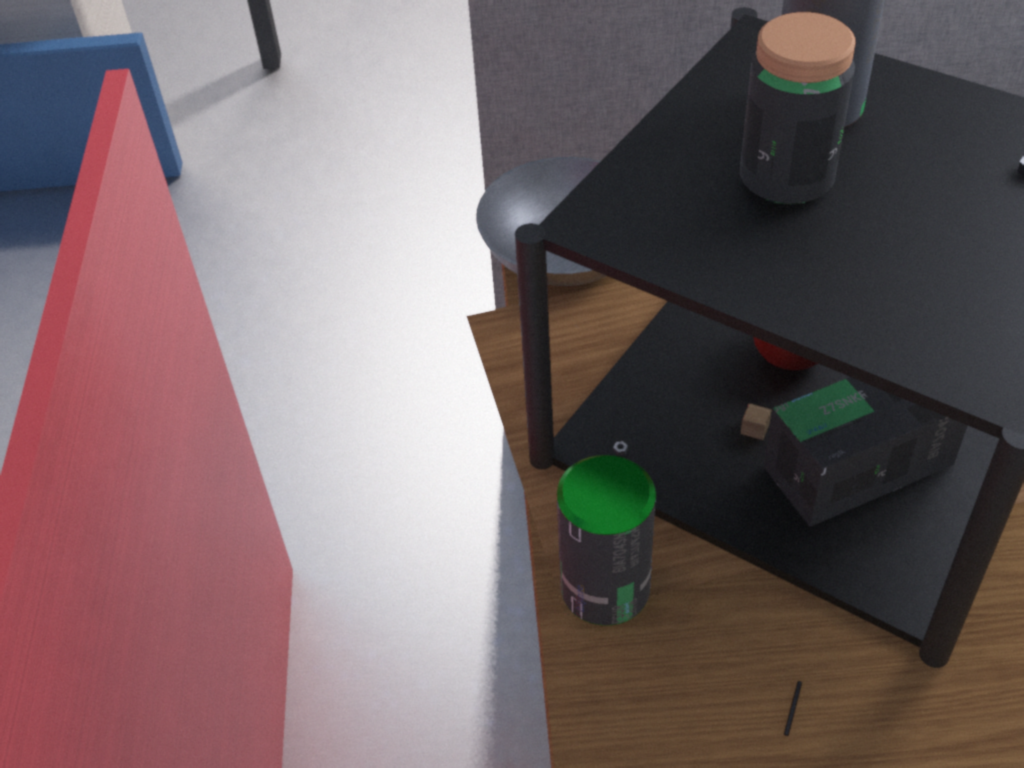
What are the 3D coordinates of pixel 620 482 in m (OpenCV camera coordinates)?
(0.073, 0.066, 0.827)

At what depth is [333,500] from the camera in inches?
69.08

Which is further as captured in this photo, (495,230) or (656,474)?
(495,230)

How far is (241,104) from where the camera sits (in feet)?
7.931

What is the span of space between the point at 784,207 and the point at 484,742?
0.896m

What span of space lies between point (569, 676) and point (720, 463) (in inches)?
8.56

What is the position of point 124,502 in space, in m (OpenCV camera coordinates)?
(-0.305, 0.093, 0.970)

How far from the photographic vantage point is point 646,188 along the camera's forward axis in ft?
2.773

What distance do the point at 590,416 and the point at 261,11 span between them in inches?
65.59

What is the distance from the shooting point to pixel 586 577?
0.849m

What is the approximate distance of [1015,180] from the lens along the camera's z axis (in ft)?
2.726

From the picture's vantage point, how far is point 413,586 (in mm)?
1651

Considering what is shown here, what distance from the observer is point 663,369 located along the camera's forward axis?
1045 mm

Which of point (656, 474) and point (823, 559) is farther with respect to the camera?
point (656, 474)

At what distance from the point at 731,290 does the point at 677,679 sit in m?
0.280

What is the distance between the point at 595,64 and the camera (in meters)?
1.387

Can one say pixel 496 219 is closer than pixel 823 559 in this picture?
No
